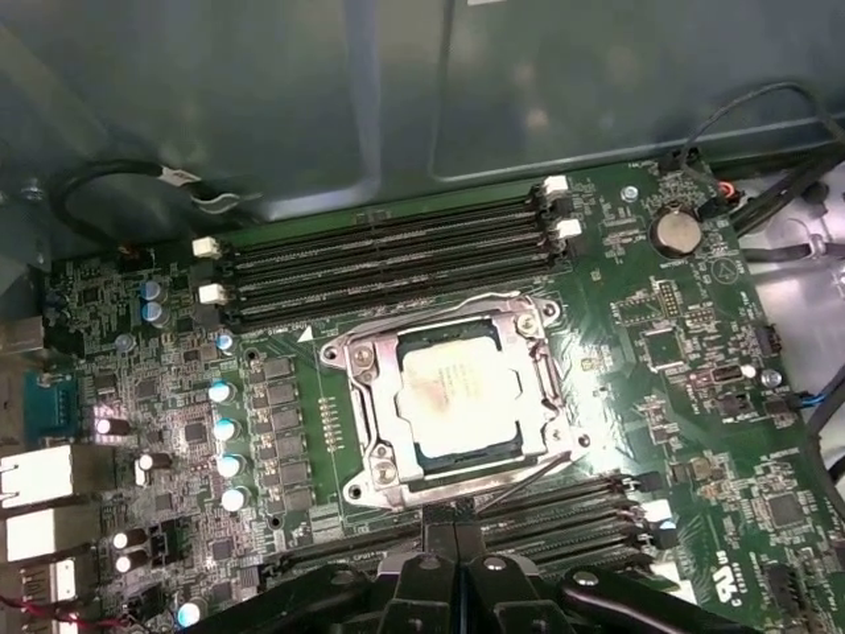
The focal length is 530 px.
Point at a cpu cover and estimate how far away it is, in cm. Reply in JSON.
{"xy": [365, 403], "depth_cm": 20.9}
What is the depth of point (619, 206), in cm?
24.0
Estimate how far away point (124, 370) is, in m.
0.211
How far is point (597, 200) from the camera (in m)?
0.240
